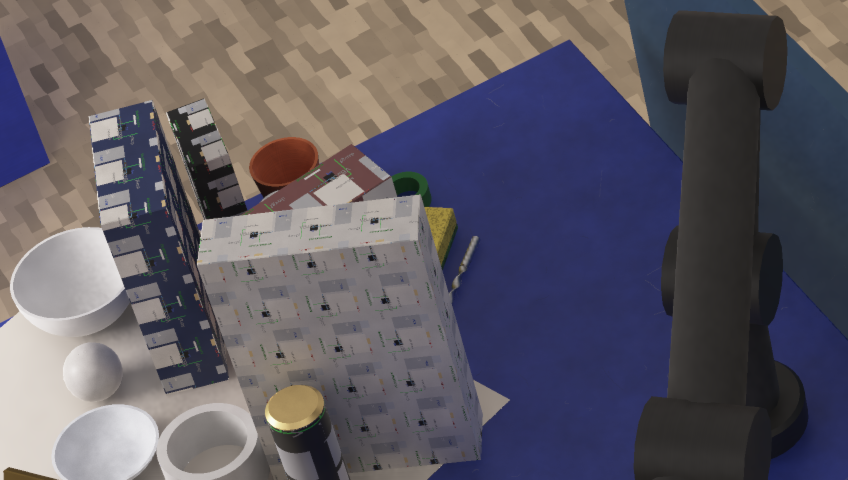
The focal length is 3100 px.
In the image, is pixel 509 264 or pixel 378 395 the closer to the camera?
pixel 378 395

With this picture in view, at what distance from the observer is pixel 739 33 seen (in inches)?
101.10

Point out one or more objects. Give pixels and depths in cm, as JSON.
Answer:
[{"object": "bowl", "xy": [70, 284], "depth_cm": 308.0}]

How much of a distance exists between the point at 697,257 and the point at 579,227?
1.874ft

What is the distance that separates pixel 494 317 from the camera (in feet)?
9.65

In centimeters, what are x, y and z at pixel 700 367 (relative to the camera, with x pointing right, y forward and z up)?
(21.1, 236.5, -9.7)

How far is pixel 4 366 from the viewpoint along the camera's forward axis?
9.937 feet

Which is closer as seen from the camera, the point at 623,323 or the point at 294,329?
the point at 294,329

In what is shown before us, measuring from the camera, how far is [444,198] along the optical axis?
3.07 meters

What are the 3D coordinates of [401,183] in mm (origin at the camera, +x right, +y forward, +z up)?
(-22, 3082, 56)

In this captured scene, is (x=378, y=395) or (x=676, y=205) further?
(x=676, y=205)

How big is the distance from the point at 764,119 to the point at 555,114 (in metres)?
0.24

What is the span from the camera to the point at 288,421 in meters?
2.71

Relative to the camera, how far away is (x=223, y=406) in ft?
9.39

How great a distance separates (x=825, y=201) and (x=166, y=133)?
71.92 inches

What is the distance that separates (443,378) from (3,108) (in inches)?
74.60

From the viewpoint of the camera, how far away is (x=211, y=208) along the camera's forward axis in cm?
296.2

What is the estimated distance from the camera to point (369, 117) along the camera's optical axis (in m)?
4.53
